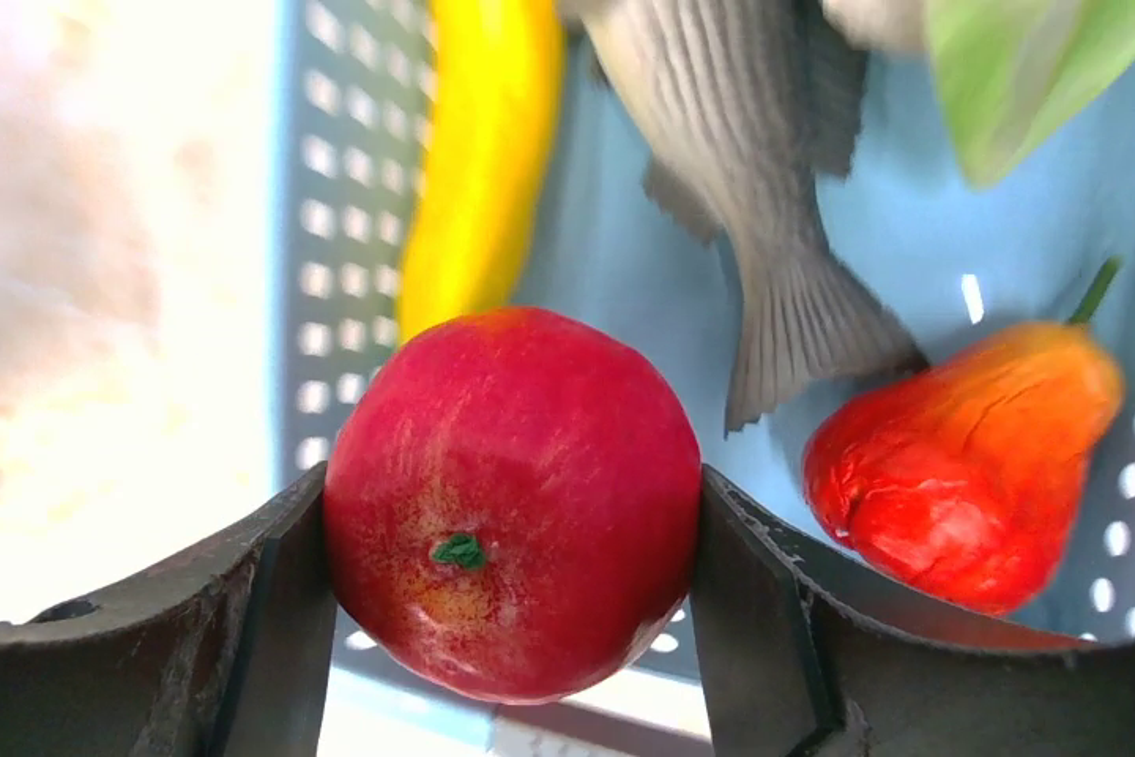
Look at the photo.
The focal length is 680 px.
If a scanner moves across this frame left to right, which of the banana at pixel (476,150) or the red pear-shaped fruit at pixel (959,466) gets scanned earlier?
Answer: the banana
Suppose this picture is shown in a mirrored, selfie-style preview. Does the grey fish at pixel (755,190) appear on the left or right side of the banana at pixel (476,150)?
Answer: left
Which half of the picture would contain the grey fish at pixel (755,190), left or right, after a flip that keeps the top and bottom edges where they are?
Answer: left
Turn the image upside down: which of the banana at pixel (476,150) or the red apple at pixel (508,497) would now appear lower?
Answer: the banana
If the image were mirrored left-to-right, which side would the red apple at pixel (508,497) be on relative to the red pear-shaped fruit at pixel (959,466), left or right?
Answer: right
